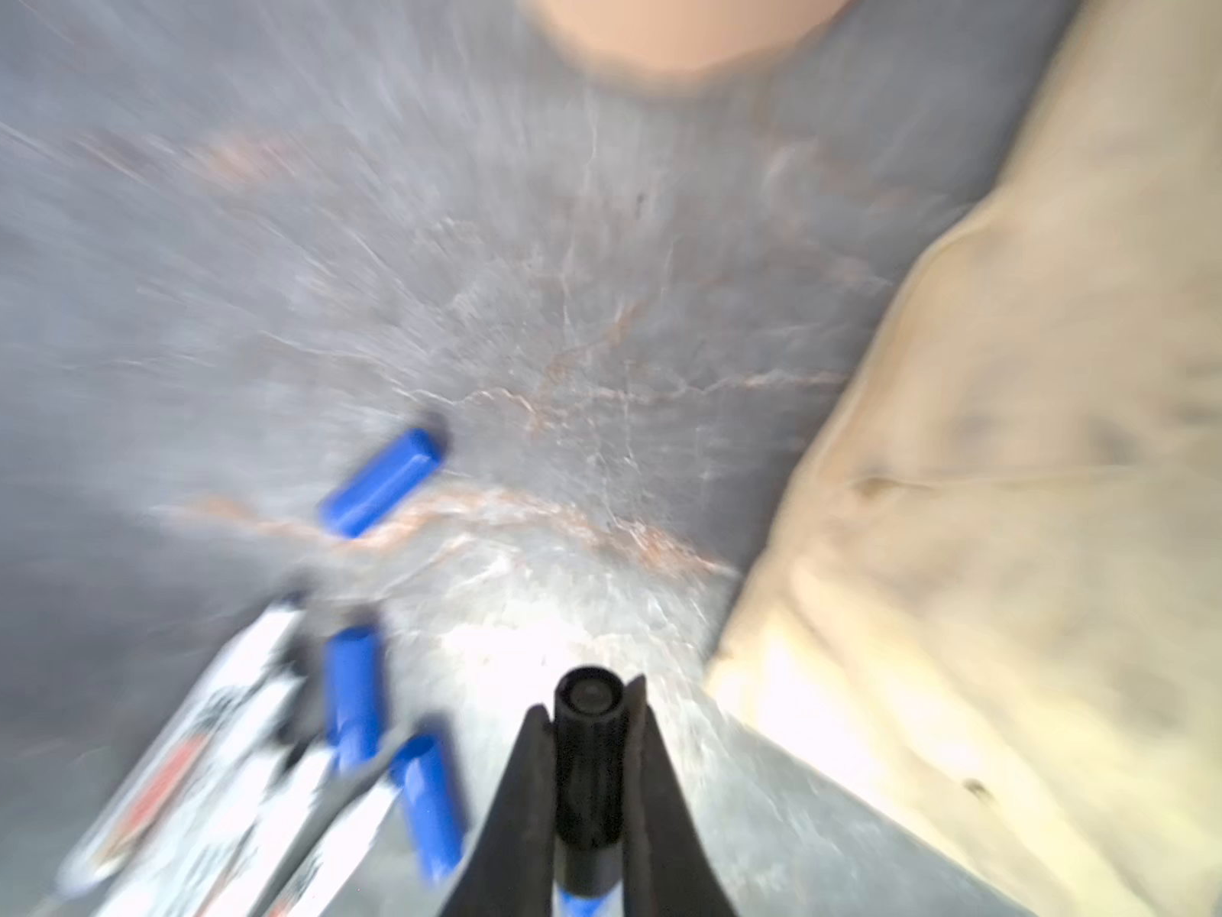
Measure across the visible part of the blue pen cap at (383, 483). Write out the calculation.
Actual span ≈ 3.8 cm
Endpoints: (329, 529), (433, 441)
Apparent span = √((433 - 329)² + (529 - 441)²) = 136 px
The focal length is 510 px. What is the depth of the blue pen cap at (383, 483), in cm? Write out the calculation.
Depth = focal length × actual span / apparent span = 510 × 3.8 / 136 = 14.2 cm
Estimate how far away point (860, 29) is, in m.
0.124
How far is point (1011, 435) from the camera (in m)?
0.117
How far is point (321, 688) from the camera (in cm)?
16.1
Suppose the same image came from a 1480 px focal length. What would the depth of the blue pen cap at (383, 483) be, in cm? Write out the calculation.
Depth = focal length × actual span / apparent span = 1480 × 3.8 / 136 = 41.4 cm
